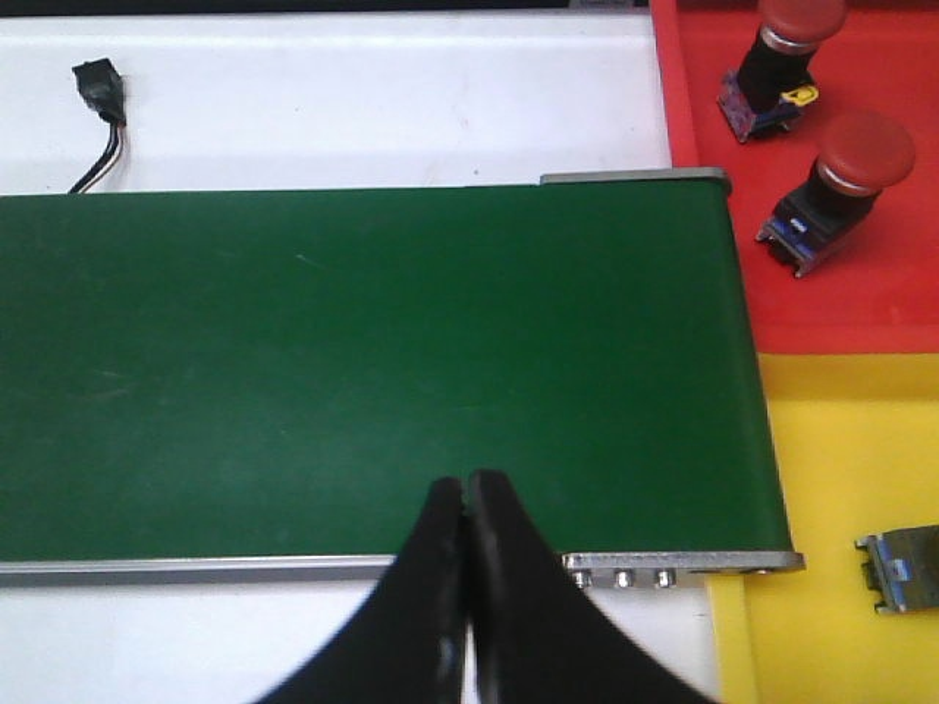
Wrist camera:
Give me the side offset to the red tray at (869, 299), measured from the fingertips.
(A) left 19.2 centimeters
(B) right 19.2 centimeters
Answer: (B) right 19.2 centimeters
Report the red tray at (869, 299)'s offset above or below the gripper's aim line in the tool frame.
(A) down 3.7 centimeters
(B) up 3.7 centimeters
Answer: (A) down 3.7 centimeters
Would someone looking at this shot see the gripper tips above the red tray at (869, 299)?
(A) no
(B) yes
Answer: (A) no
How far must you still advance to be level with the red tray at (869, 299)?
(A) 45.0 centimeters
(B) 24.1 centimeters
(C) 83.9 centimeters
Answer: (B) 24.1 centimeters
